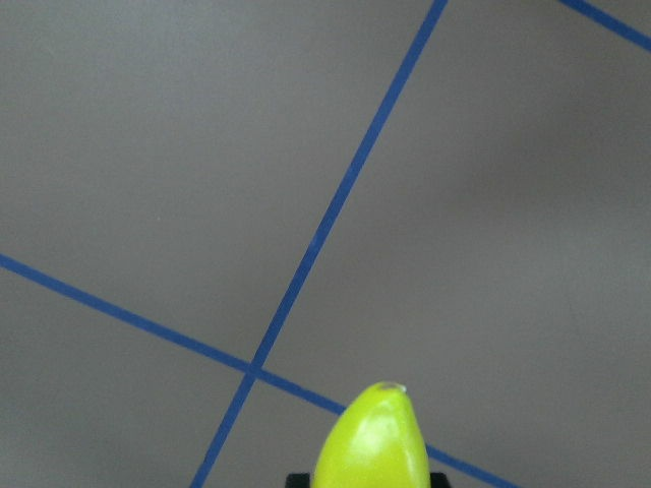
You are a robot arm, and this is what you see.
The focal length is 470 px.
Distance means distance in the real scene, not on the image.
Tell me the distance between point column 504, row 386 and point column 191, row 406.
Answer:
27.1 centimeters
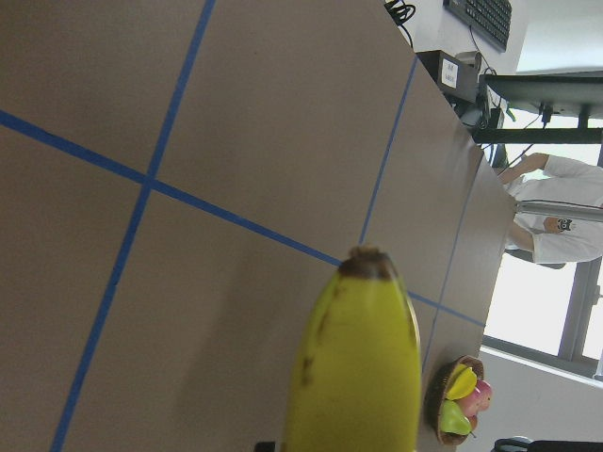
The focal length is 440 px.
Tell me the distance between point column 190, row 99 and point column 157, row 40.
Answer:
6.2 centimeters
